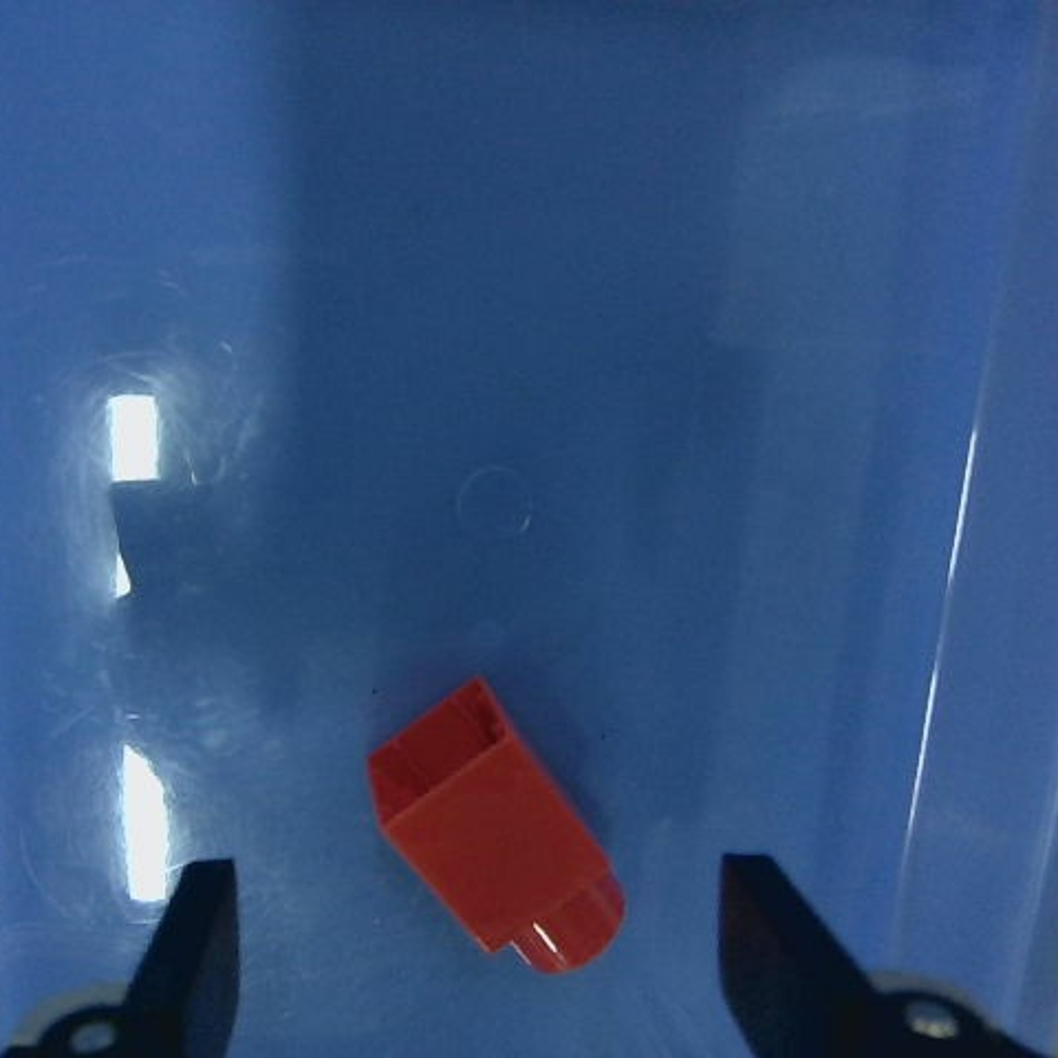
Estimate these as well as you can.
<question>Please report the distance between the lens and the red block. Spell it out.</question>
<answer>twenty centimetres</answer>
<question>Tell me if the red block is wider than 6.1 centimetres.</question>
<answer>no</answer>
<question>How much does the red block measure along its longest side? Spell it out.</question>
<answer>six centimetres</answer>
